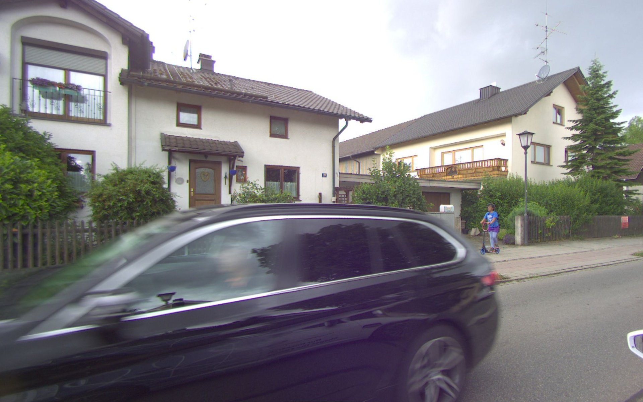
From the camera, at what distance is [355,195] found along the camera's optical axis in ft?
33.1

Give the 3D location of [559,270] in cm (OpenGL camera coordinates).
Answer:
(570, -157, -798)

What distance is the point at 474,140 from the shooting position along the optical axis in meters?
22.8

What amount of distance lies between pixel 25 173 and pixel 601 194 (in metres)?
23.2

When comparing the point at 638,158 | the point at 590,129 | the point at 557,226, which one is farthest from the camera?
the point at 638,158

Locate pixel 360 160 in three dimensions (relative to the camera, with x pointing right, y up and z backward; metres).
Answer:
(3.69, 4.14, -33.02)

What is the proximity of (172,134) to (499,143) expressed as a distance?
19418 millimetres

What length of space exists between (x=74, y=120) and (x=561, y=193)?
18583 mm

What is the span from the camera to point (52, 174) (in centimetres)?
728

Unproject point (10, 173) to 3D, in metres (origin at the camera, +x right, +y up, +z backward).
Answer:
(-5.40, 0.50, -5.68)

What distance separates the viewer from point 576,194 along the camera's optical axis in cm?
1450

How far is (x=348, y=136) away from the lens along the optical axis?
44.6m

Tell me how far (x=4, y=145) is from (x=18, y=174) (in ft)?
4.53

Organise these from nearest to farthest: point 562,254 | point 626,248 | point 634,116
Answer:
point 562,254 → point 626,248 → point 634,116

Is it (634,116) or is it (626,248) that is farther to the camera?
(634,116)

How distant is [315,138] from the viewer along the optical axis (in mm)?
13298

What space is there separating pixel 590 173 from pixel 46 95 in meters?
26.2

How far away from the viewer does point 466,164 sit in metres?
23.6

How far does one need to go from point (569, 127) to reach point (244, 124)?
2400cm

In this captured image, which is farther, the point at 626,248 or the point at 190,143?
the point at 626,248

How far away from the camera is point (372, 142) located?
31610mm

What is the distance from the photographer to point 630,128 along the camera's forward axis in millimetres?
41145

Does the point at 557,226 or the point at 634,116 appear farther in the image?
the point at 634,116
